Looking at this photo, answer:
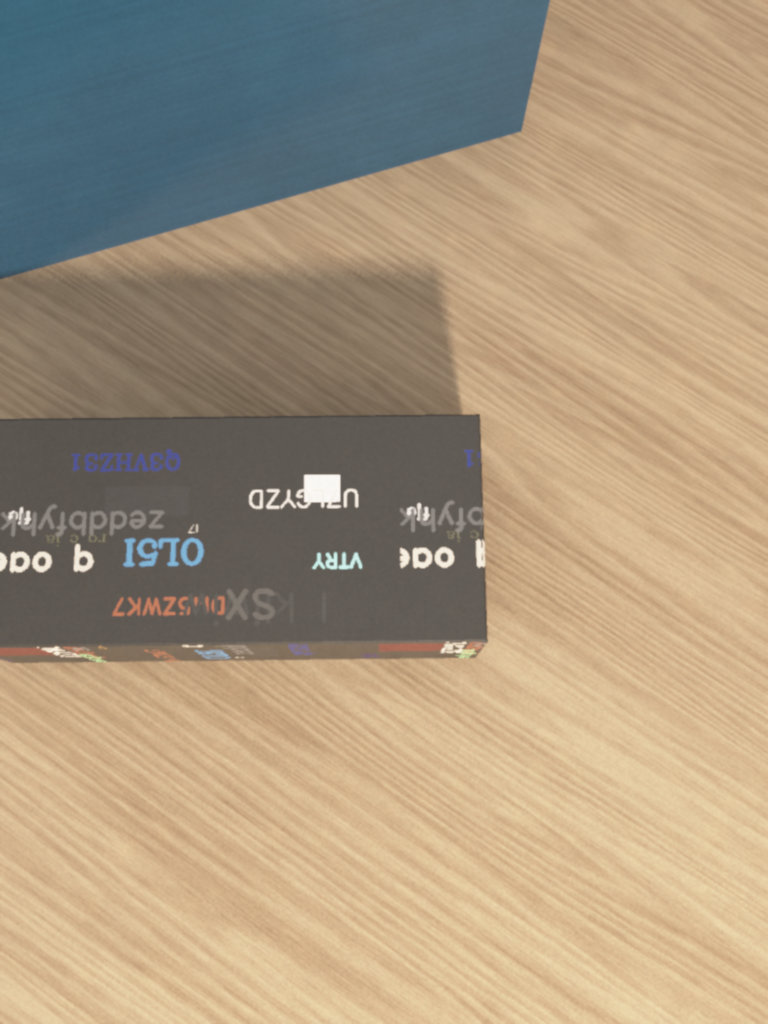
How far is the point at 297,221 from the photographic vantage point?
440 mm

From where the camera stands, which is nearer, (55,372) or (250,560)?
(250,560)

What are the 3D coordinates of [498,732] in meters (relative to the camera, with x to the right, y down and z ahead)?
(0.041, 0.080, 0.392)

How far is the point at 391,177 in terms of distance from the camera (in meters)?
0.445

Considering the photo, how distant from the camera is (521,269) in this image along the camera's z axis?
1.428ft

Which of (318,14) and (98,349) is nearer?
(318,14)

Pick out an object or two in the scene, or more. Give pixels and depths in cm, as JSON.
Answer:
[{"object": "box", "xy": [241, 538], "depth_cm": 35.8}]

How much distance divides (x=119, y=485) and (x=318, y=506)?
2.64 inches

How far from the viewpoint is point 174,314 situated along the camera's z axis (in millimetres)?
430

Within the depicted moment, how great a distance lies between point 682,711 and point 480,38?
0.252 meters

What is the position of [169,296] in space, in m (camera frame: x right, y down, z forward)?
(-0.086, -0.086, 0.432)

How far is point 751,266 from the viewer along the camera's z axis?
43.6 cm

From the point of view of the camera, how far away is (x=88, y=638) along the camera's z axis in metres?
0.350

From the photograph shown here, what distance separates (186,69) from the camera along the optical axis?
0.350 meters

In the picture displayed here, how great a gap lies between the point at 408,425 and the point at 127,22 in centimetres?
15.1

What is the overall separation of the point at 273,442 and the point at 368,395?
0.068 meters

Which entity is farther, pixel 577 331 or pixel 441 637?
pixel 577 331

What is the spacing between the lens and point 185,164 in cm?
39.9
